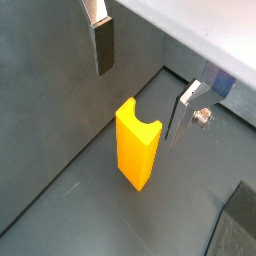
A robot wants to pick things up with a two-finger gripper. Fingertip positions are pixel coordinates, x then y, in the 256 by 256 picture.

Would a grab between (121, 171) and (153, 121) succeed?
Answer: Yes

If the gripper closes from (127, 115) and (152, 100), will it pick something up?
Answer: No

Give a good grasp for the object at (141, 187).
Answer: [[112, 125], [155, 166]]

